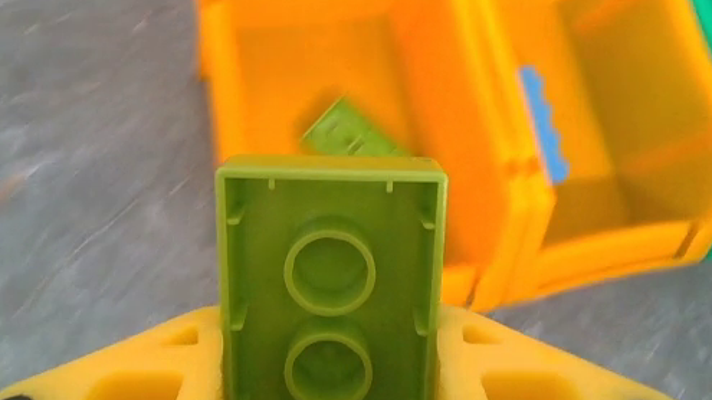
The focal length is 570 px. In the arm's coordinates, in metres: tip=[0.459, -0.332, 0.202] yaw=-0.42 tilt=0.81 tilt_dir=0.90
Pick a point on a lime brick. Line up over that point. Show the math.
Lime brick: at (328, 287)
Going straight down, the gripper lands at: (328, 338)
Gap right in the image ≈ -0.003 m
Gap up in the image ≈ 0.007 m
Image right, in the arm's axes = (cos(yaw), sin(yaw)) = (cos(-0.42), sin(-0.42)) = (0.913, -0.408)
Image up, in the arm's axes = (-sin(yaw), cos(yaw)) = (0.408, 0.913)
Move = gap right × image right + gap up × image up = -0.003 × (0.913, -0.408) + 0.007 × (0.408, 0.913) = (0.000, 0.008) m
Goal = tip + move = (0.459, -0.332) + (0.000, 0.008) = (0.459, -0.324) m
Distance to move = √(0.000² + 0.008²) = 0.008 m
Lined up to begin with (within 0.02 m)? 0.008 < 0.02, so yes
